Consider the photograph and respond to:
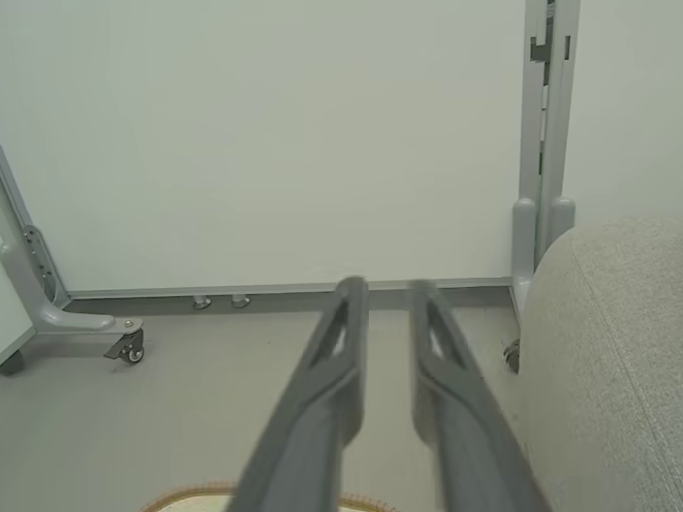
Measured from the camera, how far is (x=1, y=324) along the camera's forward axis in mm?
919

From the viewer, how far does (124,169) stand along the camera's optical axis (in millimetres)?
962

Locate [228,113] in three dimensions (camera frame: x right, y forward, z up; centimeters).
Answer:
(-19.3, 88.2, 24.6)

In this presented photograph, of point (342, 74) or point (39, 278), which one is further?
point (39, 278)

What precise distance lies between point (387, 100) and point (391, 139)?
0.07 metres

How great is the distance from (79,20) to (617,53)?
861 millimetres

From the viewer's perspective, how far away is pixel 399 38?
787mm

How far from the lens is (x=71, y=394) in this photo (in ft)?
3.07

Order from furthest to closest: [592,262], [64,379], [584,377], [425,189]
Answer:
[64,379] > [425,189] > [592,262] > [584,377]

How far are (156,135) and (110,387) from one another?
46.4 centimetres

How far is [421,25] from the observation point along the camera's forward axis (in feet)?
2.53

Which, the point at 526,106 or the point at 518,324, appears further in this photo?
the point at 518,324

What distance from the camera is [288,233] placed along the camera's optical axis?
0.97m

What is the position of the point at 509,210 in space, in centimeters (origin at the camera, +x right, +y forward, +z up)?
(29.9, 88.3, 8.0)

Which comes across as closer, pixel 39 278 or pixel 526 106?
pixel 526 106

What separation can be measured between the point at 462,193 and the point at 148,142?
1.875 feet

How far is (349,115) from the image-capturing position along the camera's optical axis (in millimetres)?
852

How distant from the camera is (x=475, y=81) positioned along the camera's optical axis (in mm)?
795

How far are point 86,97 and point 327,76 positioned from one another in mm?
432

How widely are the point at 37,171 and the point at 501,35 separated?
2.870 ft

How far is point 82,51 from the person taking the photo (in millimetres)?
869

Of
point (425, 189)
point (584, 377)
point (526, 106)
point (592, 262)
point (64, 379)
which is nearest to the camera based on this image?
point (584, 377)

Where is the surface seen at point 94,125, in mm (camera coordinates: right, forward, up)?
(-444, 930, 235)
